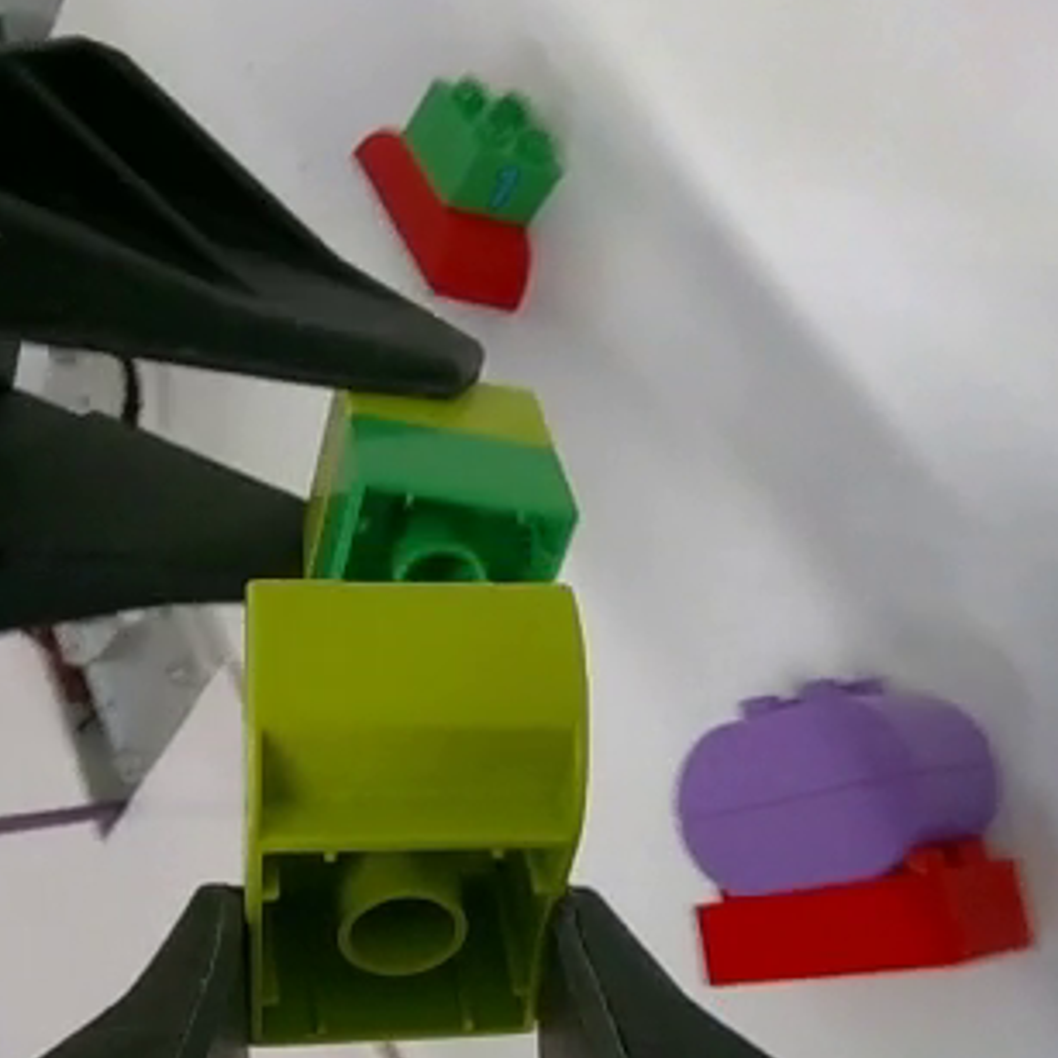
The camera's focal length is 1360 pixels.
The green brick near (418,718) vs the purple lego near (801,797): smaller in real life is the green brick.
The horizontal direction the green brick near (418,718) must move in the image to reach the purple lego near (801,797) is right.
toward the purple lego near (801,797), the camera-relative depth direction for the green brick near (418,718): farther
